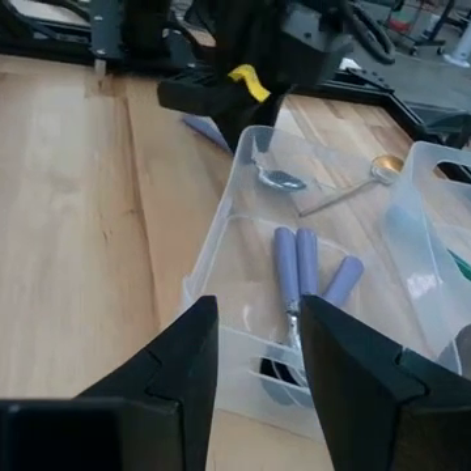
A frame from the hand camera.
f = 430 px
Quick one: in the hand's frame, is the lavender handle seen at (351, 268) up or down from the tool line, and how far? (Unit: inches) It's 3.5 in down.
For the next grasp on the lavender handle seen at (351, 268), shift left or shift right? Right, no doubt.
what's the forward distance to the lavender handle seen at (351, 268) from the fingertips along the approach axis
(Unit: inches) About 8.6 in.
